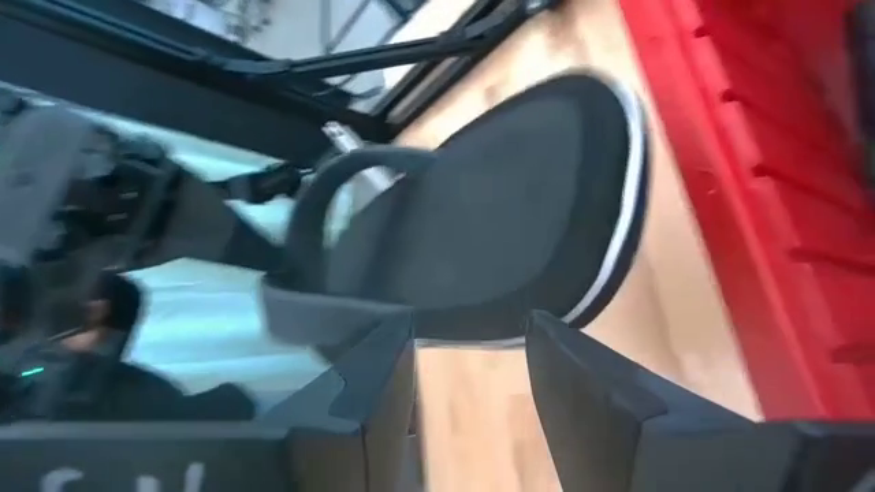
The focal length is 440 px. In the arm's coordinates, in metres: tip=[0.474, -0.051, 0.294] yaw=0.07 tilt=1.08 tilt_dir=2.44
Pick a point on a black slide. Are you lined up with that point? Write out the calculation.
Black slide: at (533, 217)
Going straight down, the gripper lands at: (822, 363)
Error right in the picture ≈ -0.022 m
Error up in the picture ≈ 0.047 m
Picture right, in the arm's axes = (cos(yaw), sin(yaw)) = (cos(0.07), sin(0.07)) = (0.998, 0.070)
Picture up, in the arm's axes = (-sin(yaw), cos(yaw)) = (-0.070, 0.998)
Move = error right · picture right + error up · picture up = -0.022 · (0.998, 0.070) + 0.047 · (-0.070, 0.998) = (-0.025, 0.045) m
Goal = tip + move = (0.474, -0.051) + (-0.025, 0.045) = (0.449, -0.006) m
Distance to move = √((-0.025)² + 0.045²) = 0.051 m
Lined up (within 0.02 m)? 0.051 ≥ 0.02, so no
